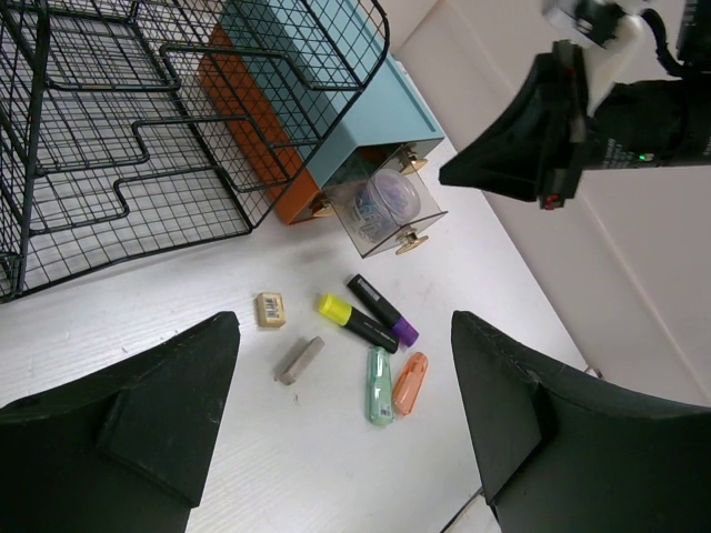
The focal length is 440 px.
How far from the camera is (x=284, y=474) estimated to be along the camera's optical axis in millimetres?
371

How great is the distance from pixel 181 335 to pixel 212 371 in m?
0.014

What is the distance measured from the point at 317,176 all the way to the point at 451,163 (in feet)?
0.482

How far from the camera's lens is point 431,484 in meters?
0.455

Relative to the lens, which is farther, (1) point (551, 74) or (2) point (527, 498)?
(1) point (551, 74)

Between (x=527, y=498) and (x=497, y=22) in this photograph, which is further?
(x=497, y=22)

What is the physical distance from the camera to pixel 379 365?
0.476 m

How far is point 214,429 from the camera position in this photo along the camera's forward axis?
0.126 meters

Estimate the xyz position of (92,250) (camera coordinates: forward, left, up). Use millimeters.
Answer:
(362, 223, 19)

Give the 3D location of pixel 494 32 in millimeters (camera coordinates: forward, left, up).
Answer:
(774, -245, 432)

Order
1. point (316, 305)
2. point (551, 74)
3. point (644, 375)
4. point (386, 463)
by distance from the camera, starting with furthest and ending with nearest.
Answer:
point (644, 375) → point (316, 305) → point (386, 463) → point (551, 74)

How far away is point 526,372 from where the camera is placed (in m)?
0.088

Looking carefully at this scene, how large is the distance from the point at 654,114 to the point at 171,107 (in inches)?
18.02

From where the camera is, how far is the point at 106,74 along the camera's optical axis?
0.450m

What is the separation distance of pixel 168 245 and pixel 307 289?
149mm

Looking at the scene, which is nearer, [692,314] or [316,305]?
[316,305]

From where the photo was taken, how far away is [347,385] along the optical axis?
17.74 inches

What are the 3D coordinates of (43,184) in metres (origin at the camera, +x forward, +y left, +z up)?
(0.362, 0.265, 0.074)

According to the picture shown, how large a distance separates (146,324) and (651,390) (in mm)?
771

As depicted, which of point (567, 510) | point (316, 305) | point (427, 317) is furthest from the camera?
point (427, 317)

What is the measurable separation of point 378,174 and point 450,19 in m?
0.583

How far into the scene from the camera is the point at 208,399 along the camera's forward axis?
0.394 ft

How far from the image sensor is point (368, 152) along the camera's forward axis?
0.448m
